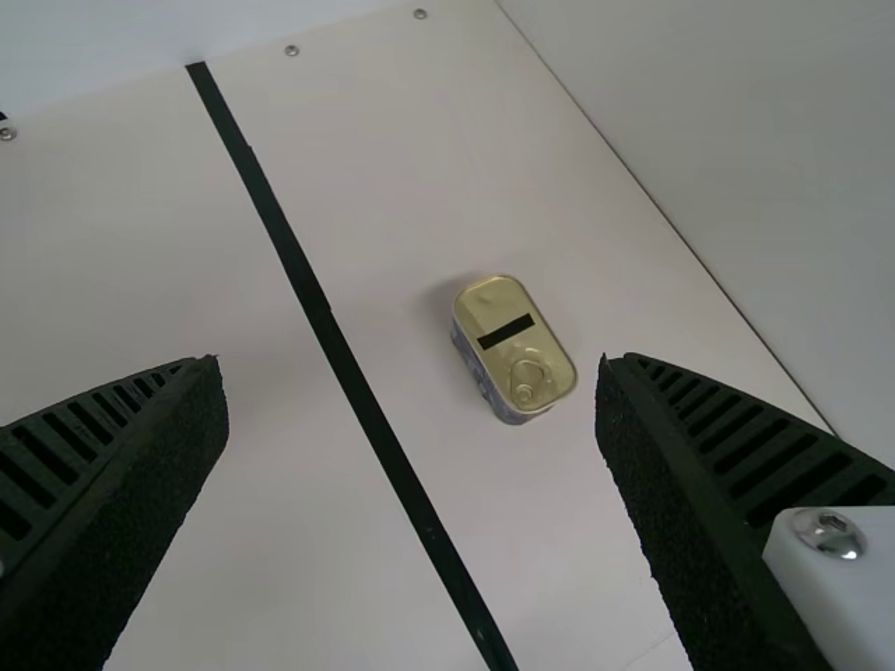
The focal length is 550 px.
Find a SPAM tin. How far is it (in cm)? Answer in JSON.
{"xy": [497, 302], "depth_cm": 39.1}
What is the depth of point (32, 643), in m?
0.060
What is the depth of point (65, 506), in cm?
7.1
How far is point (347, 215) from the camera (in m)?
0.462
